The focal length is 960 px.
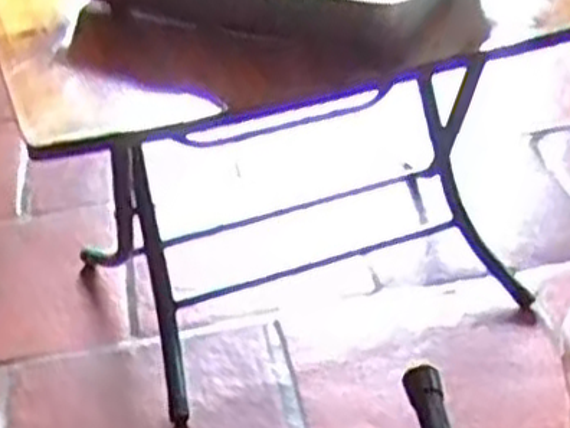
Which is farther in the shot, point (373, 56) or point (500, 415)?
point (500, 415)

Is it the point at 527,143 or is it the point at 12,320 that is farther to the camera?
the point at 527,143

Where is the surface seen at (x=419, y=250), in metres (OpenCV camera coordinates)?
(0.193, 0.052, 1.369)

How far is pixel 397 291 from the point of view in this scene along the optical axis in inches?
50.89

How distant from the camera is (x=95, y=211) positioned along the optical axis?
4.963 ft

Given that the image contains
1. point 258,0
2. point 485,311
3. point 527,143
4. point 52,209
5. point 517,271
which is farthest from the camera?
point 527,143

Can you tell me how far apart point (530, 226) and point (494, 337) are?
9.79 inches

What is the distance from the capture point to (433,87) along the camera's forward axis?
125.3cm

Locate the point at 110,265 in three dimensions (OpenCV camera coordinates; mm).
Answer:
(-249, 75, 1384)

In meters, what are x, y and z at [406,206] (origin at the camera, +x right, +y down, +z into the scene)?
(0.188, -0.011, 1.476)

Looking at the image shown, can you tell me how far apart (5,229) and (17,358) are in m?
0.266

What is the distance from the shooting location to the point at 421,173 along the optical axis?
1441 mm

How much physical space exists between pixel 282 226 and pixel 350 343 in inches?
12.13

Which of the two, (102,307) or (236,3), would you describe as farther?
(102,307)

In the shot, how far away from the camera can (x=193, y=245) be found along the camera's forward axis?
1519 millimetres

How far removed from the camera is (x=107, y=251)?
1386mm

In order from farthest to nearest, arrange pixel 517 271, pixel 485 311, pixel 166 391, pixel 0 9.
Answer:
pixel 517 271 → pixel 485 311 → pixel 166 391 → pixel 0 9

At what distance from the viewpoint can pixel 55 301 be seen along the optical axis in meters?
1.350

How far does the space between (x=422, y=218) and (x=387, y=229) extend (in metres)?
0.061

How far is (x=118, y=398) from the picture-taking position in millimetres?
1165

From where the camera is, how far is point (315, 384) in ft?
3.829

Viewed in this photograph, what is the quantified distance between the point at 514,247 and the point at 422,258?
0.457ft

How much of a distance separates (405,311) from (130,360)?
0.369m
